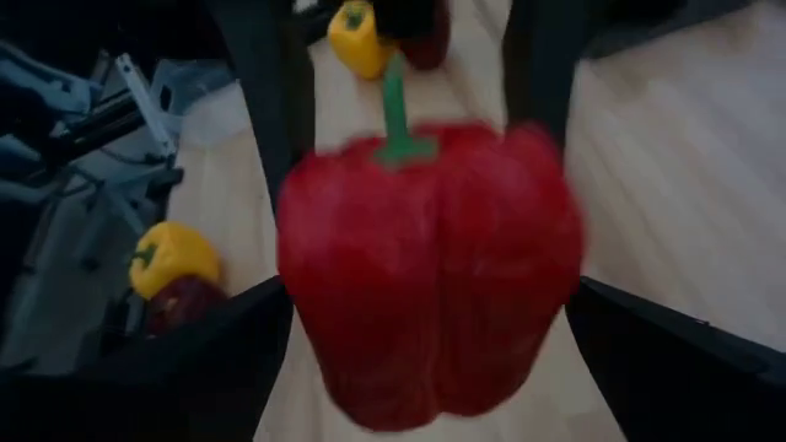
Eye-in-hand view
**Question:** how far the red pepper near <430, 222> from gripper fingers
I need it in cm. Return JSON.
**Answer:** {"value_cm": 3.5}

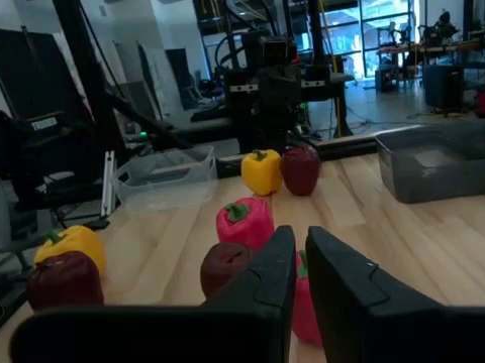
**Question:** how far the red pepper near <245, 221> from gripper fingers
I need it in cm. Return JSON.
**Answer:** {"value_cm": 27.9}

